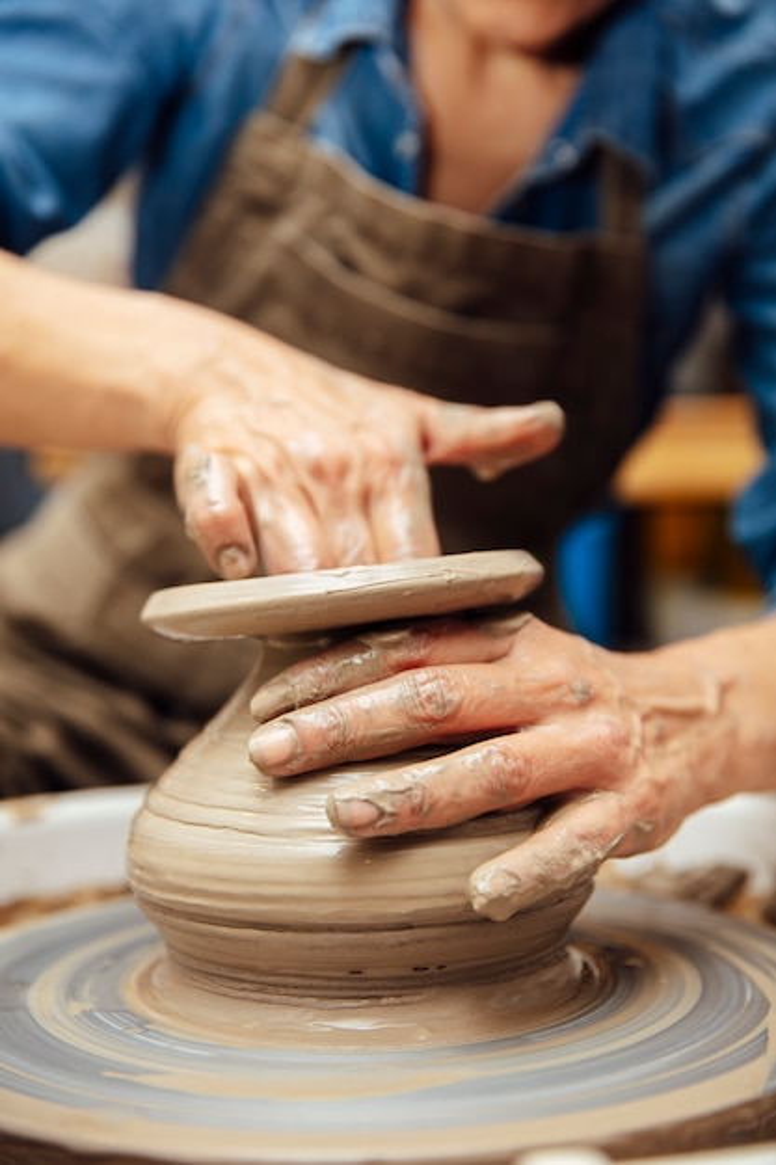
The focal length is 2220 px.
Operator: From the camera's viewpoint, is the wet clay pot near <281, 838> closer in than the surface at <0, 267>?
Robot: yes
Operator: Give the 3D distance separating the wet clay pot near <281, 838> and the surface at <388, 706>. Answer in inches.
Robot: 2.6 in
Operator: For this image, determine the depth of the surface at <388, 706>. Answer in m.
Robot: 0.827 m
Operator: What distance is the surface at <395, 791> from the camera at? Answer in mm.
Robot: 808 mm
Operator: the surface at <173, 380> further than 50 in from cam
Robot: no
